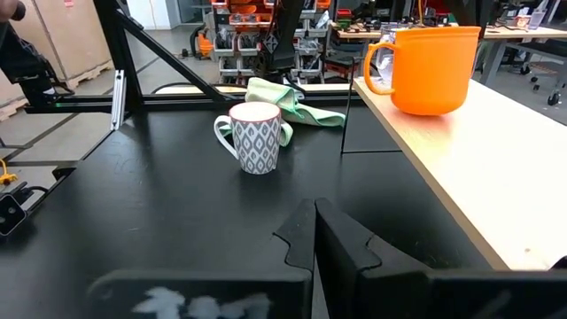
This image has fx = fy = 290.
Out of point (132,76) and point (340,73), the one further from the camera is point (340,73).
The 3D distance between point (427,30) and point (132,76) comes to 67.3 cm.
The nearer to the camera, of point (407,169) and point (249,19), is point (407,169).
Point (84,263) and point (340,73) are 343.4 cm apart.
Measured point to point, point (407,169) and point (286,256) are 50.2 cm apart.
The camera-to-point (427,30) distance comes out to 29.9 cm.
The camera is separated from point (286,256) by 6.3 cm.
